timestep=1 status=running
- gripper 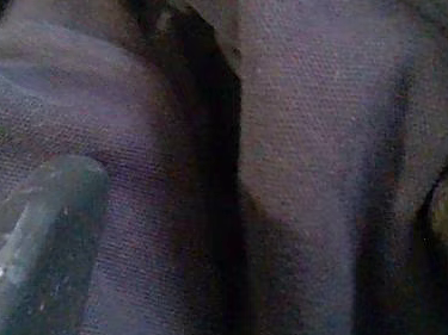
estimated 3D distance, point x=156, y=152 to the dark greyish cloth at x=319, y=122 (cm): 3.9
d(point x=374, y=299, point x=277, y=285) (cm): 2.0
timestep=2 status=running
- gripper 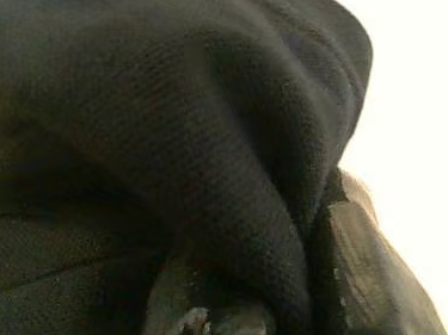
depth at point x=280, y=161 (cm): 6.4
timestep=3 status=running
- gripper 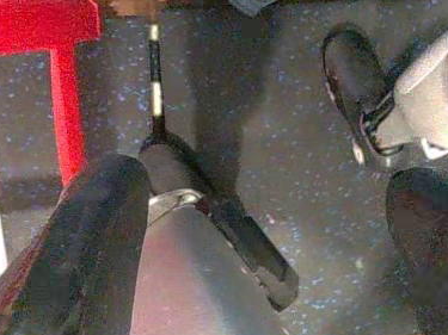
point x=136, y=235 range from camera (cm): 9.2
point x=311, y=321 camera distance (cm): 73.2
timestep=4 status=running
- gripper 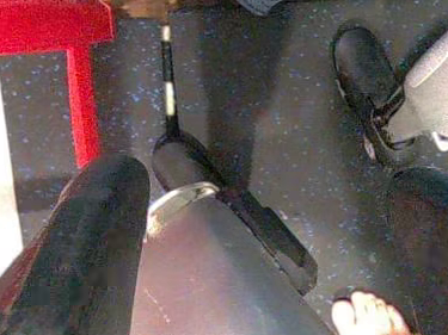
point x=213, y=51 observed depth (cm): 63.9
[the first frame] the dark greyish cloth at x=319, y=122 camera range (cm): 8.4
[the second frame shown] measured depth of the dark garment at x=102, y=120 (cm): 5.9
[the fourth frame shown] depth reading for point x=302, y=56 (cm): 64.6
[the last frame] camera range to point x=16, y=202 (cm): 65.1
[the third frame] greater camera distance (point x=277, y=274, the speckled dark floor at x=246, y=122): speckled dark floor at x=246, y=122
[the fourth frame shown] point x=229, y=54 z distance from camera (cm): 64.1
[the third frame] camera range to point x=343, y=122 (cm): 66.3
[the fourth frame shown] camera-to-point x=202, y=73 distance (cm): 64.5
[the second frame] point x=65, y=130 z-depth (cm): 6.4
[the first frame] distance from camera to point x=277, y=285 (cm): 8.9
